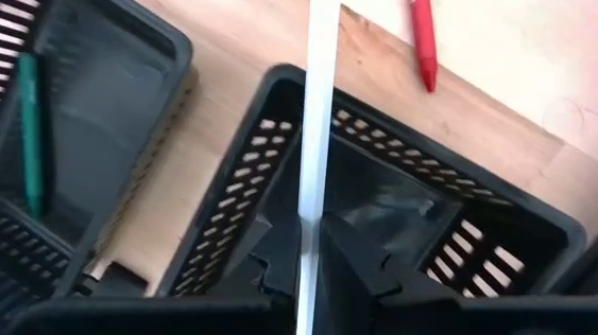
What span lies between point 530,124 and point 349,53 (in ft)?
0.28

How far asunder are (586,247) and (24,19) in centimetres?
28.4

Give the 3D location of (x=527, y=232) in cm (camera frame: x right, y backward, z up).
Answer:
(7.7, -12.0, -2.2)

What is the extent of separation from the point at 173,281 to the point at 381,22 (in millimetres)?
139

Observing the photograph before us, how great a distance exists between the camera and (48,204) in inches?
7.24

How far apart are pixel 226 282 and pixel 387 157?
0.11 meters

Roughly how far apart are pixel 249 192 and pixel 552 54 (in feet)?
0.46

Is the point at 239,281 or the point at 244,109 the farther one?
the point at 244,109

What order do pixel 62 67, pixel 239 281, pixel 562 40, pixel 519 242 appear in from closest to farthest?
1. pixel 239 281
2. pixel 519 242
3. pixel 562 40
4. pixel 62 67

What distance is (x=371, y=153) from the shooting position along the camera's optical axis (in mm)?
161

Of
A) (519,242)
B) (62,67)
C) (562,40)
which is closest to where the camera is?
(519,242)

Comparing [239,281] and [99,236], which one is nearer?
[239,281]

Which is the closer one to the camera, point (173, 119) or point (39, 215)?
point (173, 119)

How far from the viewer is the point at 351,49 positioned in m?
0.16

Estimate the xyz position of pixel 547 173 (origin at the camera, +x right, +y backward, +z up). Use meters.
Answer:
(0.109, -0.157, -0.003)

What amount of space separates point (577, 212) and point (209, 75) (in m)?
0.18

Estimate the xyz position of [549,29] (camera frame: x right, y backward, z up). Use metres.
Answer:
(0.104, -0.147, 0.058)

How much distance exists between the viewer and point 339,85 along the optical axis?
0.16 metres

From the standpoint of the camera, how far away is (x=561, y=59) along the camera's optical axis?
0.488 ft

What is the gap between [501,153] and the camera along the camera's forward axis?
0.517 feet

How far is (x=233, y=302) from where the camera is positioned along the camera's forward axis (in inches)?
1.36

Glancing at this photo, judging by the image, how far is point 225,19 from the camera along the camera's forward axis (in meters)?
0.16

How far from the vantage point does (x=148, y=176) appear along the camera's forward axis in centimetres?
17.6
